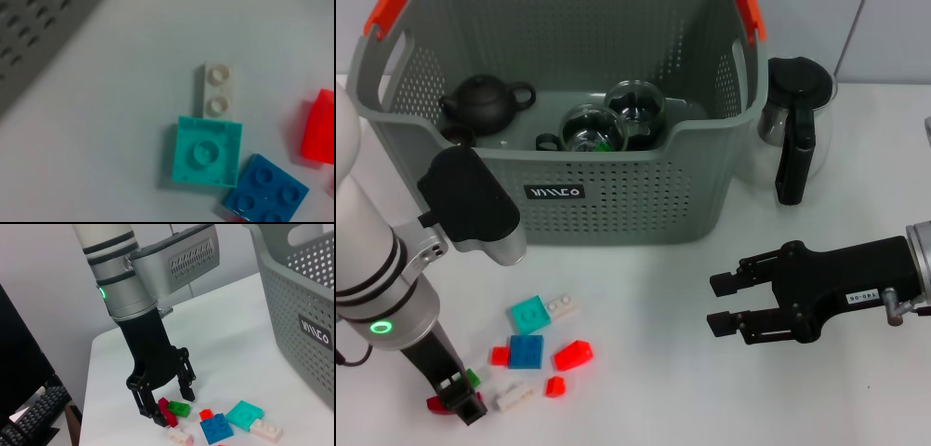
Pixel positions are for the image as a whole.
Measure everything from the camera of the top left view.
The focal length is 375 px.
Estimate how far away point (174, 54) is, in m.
0.197
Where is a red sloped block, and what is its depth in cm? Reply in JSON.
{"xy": [329, 125], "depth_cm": 18.2}
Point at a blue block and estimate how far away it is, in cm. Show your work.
Location: (266, 195)
Edges: (238, 178), (292, 215)
Size in pixels = √((292 - 238)² + (215 - 178)²) = 65 px
Real size ≈ 3.2 cm
Distance from the camera = focal length × real size / size in pixels = 375 × 3.2 / 65 = 18.5 cm
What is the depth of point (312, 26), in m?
0.203
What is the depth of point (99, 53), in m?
0.194
